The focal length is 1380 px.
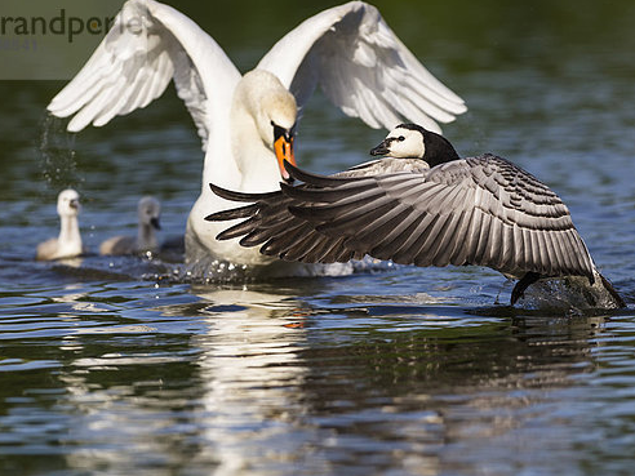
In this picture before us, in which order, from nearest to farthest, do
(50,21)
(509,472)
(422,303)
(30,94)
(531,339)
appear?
1. (509,472)
2. (531,339)
3. (422,303)
4. (30,94)
5. (50,21)

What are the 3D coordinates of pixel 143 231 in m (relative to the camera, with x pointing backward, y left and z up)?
(-14.40, 1.80, 0.07)

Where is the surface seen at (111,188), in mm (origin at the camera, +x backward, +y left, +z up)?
(-17624, 2617, 624)

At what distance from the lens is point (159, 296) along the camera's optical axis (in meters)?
11.3

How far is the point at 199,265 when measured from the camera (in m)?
12.4

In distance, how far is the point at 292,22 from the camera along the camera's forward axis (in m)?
31.2

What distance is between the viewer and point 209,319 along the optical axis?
999 cm

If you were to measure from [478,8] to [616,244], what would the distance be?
2370 centimetres

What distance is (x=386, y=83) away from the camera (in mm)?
13574

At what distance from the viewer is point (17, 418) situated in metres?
7.12

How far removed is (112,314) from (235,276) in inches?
76.4

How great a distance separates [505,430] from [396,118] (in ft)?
25.1

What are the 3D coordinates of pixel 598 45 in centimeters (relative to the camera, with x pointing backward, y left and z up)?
(-2825, -575, 394)

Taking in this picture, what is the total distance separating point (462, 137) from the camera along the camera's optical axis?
1905 centimetres

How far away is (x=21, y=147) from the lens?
66.4ft

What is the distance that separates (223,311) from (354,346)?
6.40 ft

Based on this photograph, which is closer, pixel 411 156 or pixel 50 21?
pixel 411 156

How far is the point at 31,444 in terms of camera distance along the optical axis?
21.7 feet

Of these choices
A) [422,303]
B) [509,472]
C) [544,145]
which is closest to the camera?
[509,472]

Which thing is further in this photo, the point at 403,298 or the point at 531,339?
the point at 403,298

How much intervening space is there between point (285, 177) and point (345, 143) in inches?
310

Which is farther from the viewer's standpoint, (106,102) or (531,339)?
(106,102)

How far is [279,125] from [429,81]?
2.49 metres
